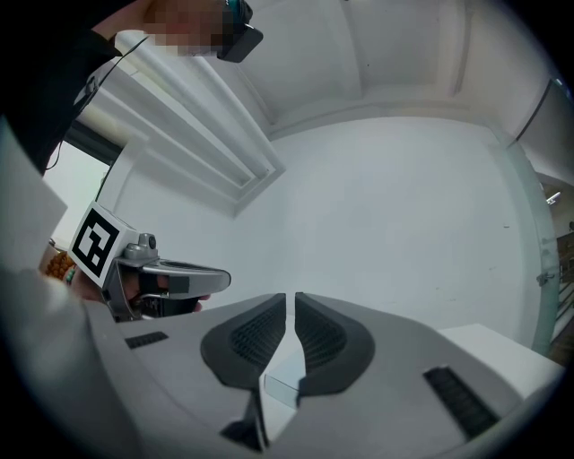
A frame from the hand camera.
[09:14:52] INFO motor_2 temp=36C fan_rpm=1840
distance from camera to the point at (404,207)?
Approx. 696 mm
I'm trying to tell which is farther from the camera, point (195,139) or point (223,184).
Point (223,184)
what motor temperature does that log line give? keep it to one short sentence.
the log gives motor_2's temperature as 36 c.
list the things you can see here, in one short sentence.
there's a gripper with dark fingers, a cube with a black and white marker, a handheld device, part of a person, a beaded bracelet, a white wall and a ceiling.
How far is point (321,143) from me, looking through this camera?
Approx. 1134 mm
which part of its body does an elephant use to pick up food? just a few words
its trunk
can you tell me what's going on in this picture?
it's a fisheye view past a gripper with dark ridged fingers, looking up at a white wall and ceiling, with a person at the left and a second handheld device with a marker cube on it.
Are the camera and point (231,186) less than 3000 mm apart? (yes/no)
Yes
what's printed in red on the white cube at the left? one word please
black
